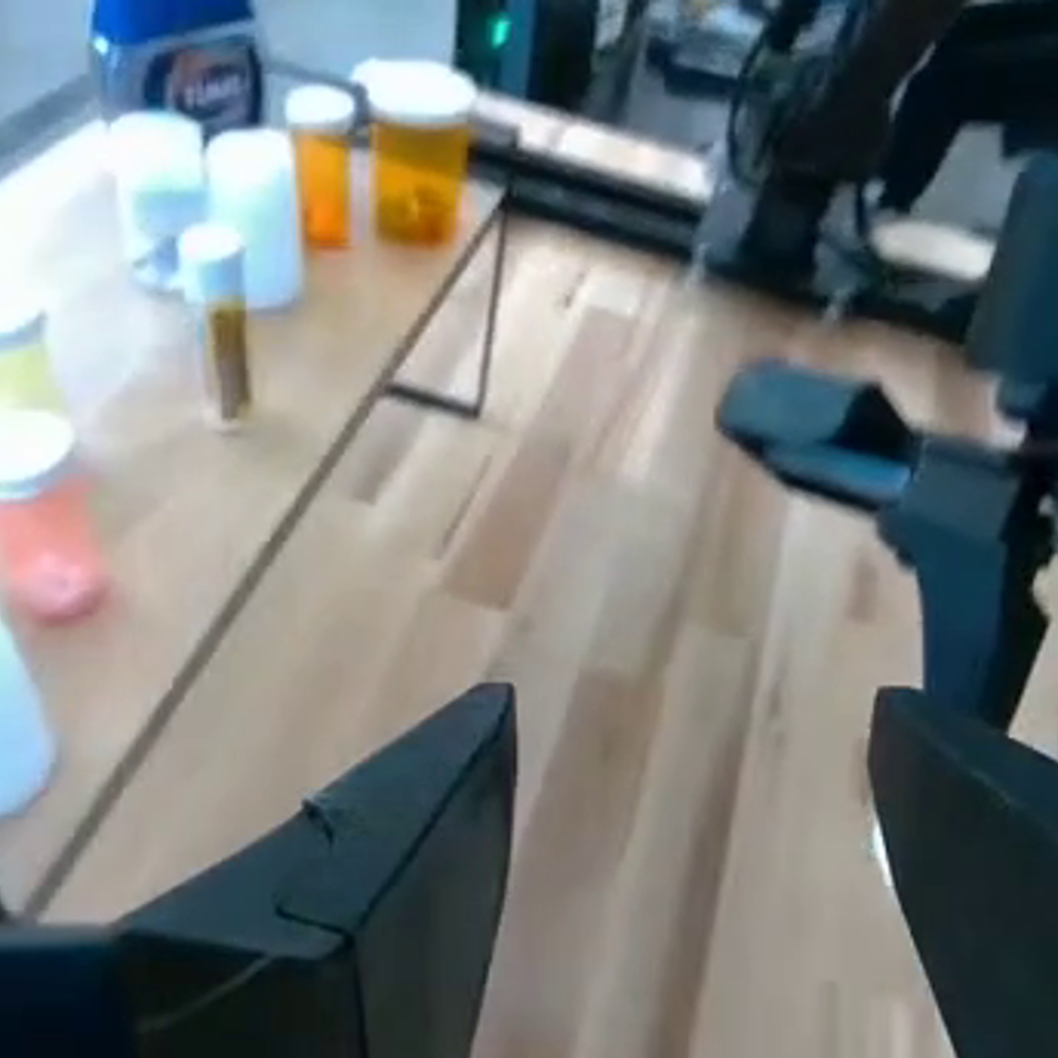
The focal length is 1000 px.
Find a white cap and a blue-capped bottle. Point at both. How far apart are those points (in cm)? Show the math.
White cap: at (16, 444), depth ≈ 25.1 cm
Blue-capped bottle: at (146, 81), depth ≈ 40.6 cm
Difference across the image ≈ 17.3 cm
Depth difference = 40.6 - 25.1 = 15.5 cm
Total distance = √(difference across the image² + depth difference²) = √(17.3² + 15.5²) = 23.2 cm
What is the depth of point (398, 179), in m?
0.438
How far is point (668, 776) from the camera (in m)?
0.463
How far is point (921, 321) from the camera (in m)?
0.761
